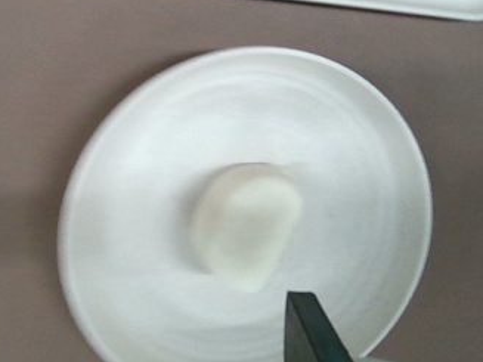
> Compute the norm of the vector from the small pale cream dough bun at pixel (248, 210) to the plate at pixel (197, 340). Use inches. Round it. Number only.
3
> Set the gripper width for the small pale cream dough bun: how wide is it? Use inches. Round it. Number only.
2
